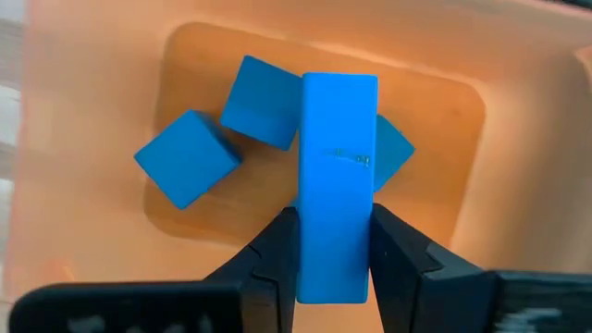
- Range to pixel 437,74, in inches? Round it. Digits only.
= 6
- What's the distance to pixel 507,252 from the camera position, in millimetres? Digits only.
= 173
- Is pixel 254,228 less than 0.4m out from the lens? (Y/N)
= Y
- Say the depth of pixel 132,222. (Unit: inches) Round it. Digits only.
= 6
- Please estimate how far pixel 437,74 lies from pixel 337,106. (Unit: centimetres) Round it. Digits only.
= 9
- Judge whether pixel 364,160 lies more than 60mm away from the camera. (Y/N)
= Y
